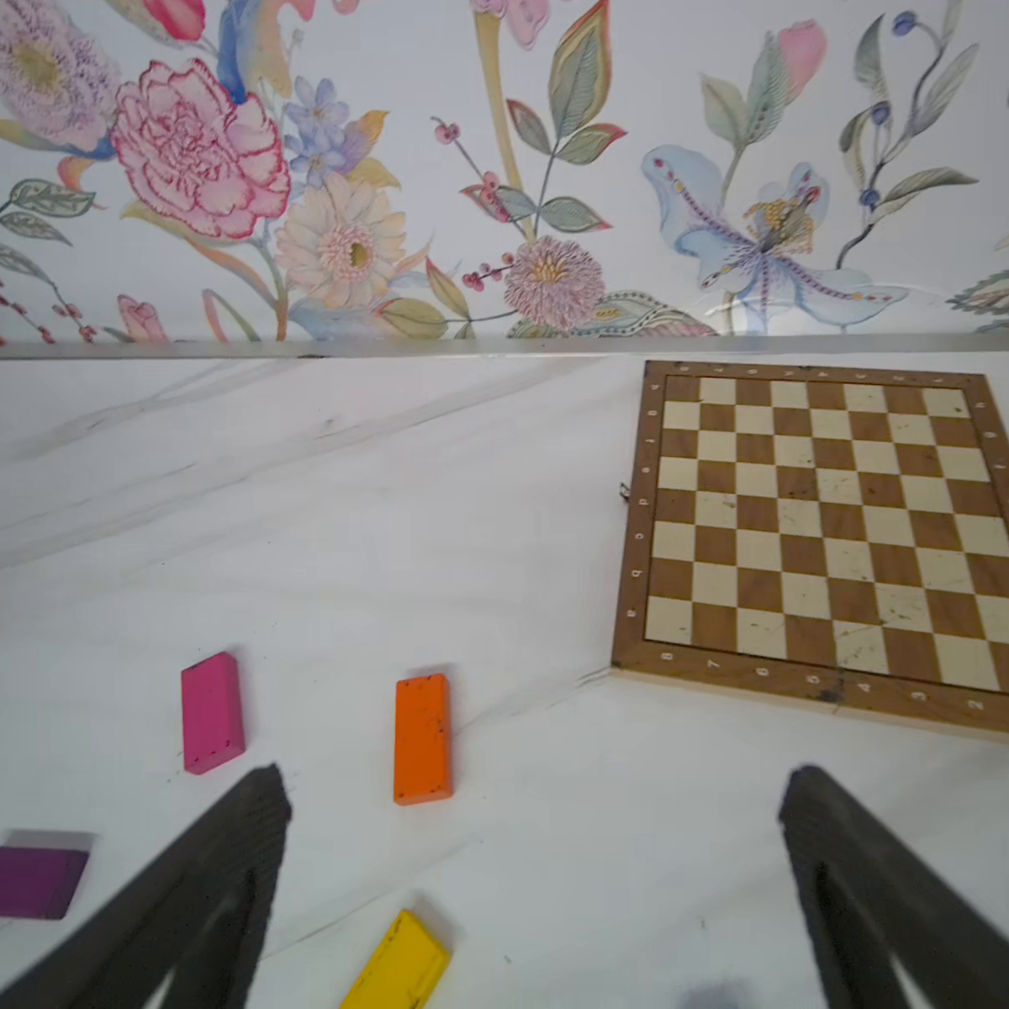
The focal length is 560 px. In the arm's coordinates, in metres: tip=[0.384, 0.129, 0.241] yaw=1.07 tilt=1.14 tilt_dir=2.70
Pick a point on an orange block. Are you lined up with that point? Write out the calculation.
Orange block: at (421, 739)
Spot straight below the gripper: (597, 913)
Gap right in the picture: about -0.093 m
Gap up in the picture: about 0.074 m
Picture right, in the arm's axes = (cos(yaw), sin(yaw)) = (cos(1.07), sin(1.07)) = (0.480, 0.877)
Picture up, in the arm's axes = (-sin(yaw), cos(yaw)) = (-0.877, 0.480)
Move = gap right * picture right + gap up * picture up = -0.093 * (0.480, 0.877) + 0.074 * (-0.877, 0.480) = (-0.110, -0.046) m
Target = tip + move = (0.384, 0.129) + (-0.110, -0.046) = (0.274, 0.083) m
Length of the move = sqrt((-0.110)^2 + (-0.046)^2) = 0.119 m
Lined up (within 0.02 m)? 0.119 >= 0.02, so no
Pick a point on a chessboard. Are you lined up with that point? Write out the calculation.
Chessboard: at (834, 524)
Spot straight below the gripper: (597, 913)
Gap right in the picture: about 0.163 m
Gap up in the picture: about 0.186 m
Picture right, in the arm's axes = (cos(yaw), sin(yaw)) = (cos(1.07), sin(1.07)) = (0.480, 0.877)
Picture up, in the arm's axes = (-sin(yaw), cos(yaw)) = (-0.877, 0.480)
Move = gap right * picture right + gap up * picture up = 0.163 * (0.480, 0.877) + 0.186 * (-0.877, 0.480) = (-0.085, 0.232) m
Target = tip + move = (0.384, 0.129) + (-0.085, 0.232) = (0.299, 0.361) m
Length of the move = sqrt((-0.085)^2 + 0.232^2) = 0.247 m
Lined up (within 0.02 m)? 0.247 >= 0.02, so no
